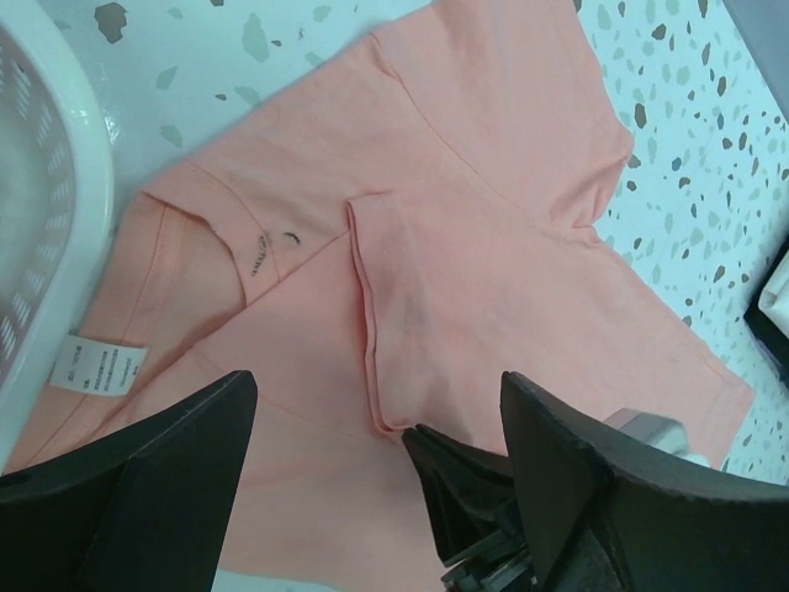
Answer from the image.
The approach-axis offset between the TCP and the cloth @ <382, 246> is 14.2 centimeters.
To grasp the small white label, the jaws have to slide left.
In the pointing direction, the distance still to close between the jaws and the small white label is 4.4 centimeters.
